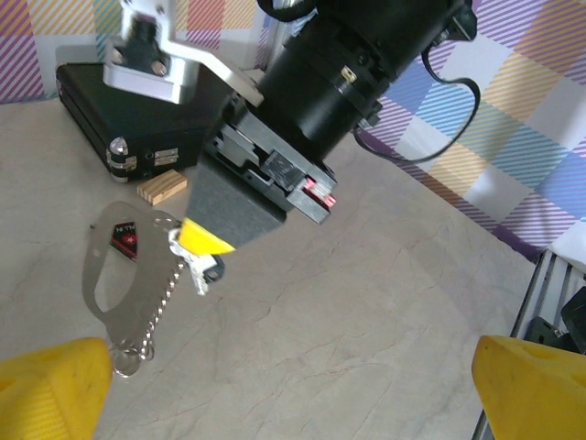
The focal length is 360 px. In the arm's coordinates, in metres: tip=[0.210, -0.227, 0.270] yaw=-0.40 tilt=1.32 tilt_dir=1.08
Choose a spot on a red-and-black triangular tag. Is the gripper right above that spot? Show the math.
Red-and-black triangular tag: pixel (125, 237)
Spot straight below the gripper: below the picture
Error right in the picture ≈ -0.115 m
Error up in the picture ≈ 0.244 m
Picture right, in the arm's axes = (cos(yaw), sin(yaw)) = (cos(-0.40), sin(-0.40)) = (0.921, -0.389)
Picture up, in the arm's axes = (-sin(yaw), cos(yaw)) = (0.389, 0.921)
Move = error right × picture right + error up × picture up = -0.115 × (0.921, -0.389) + 0.244 × (0.389, 0.921) = (-0.011, 0.269) m
Goal = tip + move = (0.210, -0.227) + (-0.011, 0.269) = (0.199, 0.042) m
Length of the move = √((-0.011)² + 0.269²) = 0.269 m
Lined up (within 0.02 m)? 0.269 ≥ 0.02, so no
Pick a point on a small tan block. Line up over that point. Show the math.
Small tan block: pixel (162, 185)
Spot straight below the gripper: below the picture
Error right in the picture ≈ -0.099 m
Error up in the picture ≈ 0.336 m
Picture right, in the arm's axes = (cos(yaw), sin(yaw)) = (cos(-0.40), sin(-0.40)) = (0.921, -0.389)
Picture up, in the arm's axes = (-sin(yaw), cos(yaw)) = (0.389, 0.921)
Move = error right × picture right + error up × picture up = -0.099 × (0.921, -0.389) + 0.336 × (0.389, 0.921) = (0.040, 0.348) m
Goal = tip + move = (0.210, -0.227) + (0.040, 0.348) = (0.250, 0.121) m
Length of the move = √(0.040² + 0.348²) = 0.350 m
Already lined up (within 0.02 m)? 0.350 ≥ 0.02, so no
